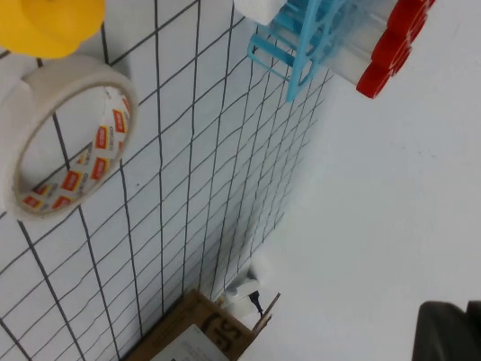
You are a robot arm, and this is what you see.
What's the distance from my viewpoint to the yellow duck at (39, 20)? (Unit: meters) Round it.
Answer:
0.21 m
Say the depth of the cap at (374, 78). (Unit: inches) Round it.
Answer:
17 in
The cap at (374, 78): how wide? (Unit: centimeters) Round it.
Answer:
2 cm
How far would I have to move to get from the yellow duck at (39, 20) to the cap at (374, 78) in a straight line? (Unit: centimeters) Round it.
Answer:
29 cm
